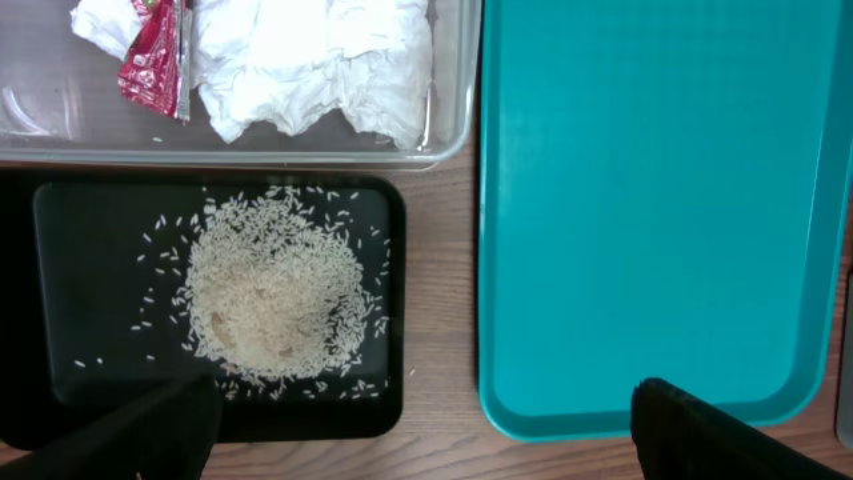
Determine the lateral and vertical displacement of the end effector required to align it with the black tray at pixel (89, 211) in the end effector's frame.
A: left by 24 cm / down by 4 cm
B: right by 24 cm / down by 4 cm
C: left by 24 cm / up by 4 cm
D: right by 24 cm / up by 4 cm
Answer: A
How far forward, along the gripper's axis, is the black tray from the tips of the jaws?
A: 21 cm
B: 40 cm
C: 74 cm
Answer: A
